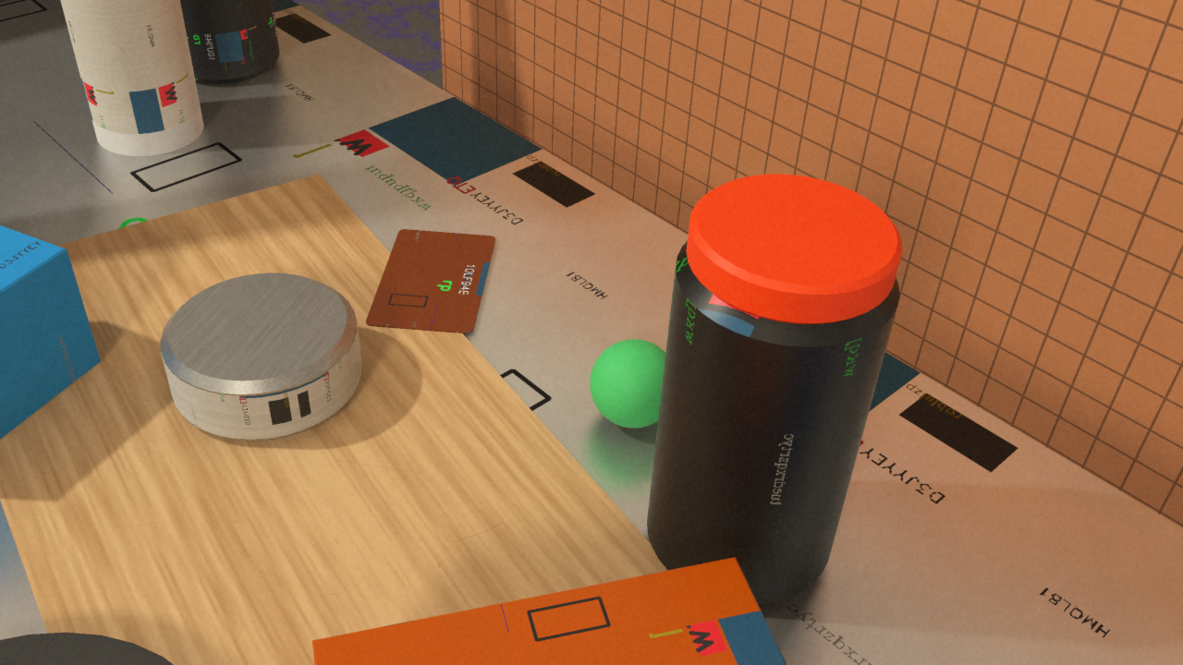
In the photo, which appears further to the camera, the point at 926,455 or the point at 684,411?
the point at 926,455

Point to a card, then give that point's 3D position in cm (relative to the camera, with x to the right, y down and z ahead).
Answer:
(432, 282), at (-8.3, -2.6, 58.7)

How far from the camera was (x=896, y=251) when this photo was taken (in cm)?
35.6

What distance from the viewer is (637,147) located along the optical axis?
1.01m

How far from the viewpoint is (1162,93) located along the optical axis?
65.4cm

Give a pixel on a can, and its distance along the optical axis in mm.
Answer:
(262, 356), 482 mm

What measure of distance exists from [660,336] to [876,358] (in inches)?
8.00

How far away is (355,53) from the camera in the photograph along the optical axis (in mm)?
797

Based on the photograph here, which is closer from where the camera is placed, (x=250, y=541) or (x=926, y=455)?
(x=250, y=541)

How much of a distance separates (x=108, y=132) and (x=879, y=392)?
0.47 m

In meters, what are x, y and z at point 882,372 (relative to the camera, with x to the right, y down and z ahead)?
(0.142, 0.020, 0.549)

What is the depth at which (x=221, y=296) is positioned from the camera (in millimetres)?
514

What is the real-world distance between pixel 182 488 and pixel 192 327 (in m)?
0.07

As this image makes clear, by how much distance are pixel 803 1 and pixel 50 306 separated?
55.7 cm

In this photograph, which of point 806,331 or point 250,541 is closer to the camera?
point 806,331

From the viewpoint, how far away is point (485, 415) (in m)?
0.51

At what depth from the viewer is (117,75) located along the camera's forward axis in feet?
2.11

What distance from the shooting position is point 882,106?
2.630 ft

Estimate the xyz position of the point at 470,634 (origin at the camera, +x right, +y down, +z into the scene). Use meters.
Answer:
(-0.036, 0.090, 0.336)
